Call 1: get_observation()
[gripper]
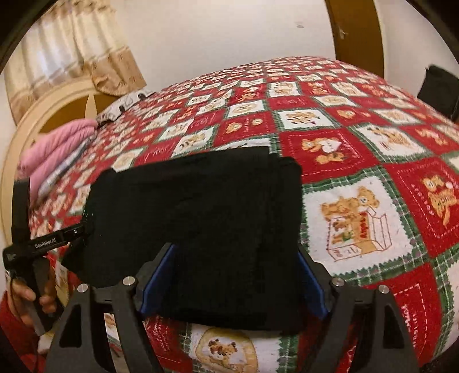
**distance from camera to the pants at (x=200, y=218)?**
5.3 in

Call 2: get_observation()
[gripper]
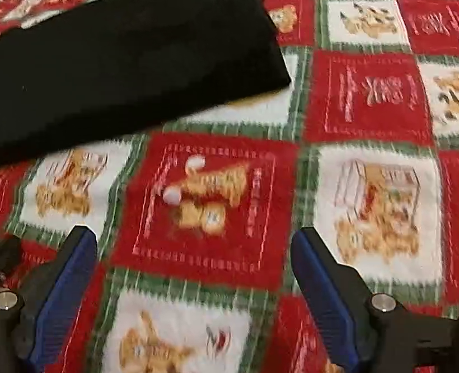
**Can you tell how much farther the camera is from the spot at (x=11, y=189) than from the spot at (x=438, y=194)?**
2.1 in

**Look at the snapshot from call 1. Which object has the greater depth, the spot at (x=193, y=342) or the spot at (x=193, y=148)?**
The spot at (x=193, y=148)

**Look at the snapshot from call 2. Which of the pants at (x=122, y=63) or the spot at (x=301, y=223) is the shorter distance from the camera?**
The spot at (x=301, y=223)

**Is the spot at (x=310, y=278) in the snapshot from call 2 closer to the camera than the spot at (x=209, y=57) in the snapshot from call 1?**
Yes

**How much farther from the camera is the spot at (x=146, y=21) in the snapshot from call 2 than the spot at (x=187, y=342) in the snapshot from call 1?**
5.9 in

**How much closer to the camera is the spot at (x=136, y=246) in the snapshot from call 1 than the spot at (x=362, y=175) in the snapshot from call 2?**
1.9 in

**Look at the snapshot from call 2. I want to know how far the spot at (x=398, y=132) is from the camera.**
7.7 in

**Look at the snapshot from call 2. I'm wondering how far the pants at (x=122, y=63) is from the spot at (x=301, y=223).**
6.3 in

